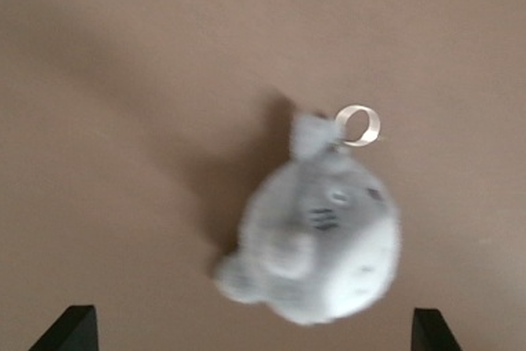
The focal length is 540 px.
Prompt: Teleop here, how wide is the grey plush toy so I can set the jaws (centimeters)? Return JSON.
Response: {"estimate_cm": 8.4}

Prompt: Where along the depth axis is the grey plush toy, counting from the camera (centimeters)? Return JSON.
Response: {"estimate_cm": 25.2}

